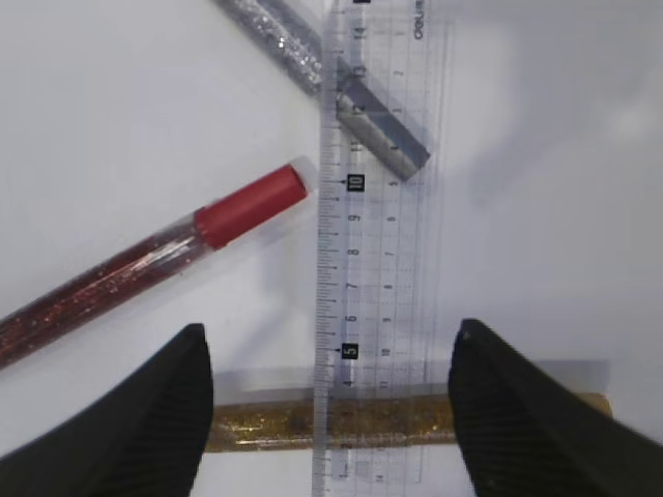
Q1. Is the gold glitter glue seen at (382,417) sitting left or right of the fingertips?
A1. For the gold glitter glue seen at (382,417), it's right.

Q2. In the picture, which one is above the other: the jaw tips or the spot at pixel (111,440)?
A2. In the picture, the jaw tips are above the spot at pixel (111,440).

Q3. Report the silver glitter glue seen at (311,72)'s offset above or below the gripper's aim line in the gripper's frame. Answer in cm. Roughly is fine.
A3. The TCP, moving up or down in the tool frame to center on the silver glitter glue seen at (311,72), needs to go 5 cm up.

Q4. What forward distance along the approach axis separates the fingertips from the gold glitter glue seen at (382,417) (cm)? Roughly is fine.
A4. It's 2 cm.

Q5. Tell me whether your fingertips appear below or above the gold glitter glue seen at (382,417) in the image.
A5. The fingertips appear above the gold glitter glue seen at (382,417) in the image.

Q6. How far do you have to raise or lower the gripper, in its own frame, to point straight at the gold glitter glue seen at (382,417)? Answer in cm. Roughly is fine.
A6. The up/down offset of the gold glitter glue seen at (382,417) from the tool axis, in the tool frame, is 5 cm down.

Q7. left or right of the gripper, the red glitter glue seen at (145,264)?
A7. Left for the red glitter glue seen at (145,264).

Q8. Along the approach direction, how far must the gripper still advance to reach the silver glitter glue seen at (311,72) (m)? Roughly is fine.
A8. I'd say 0.05 m.

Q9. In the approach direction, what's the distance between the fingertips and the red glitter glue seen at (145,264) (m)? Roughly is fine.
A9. Roughly 0.04 m ahead of the tips.

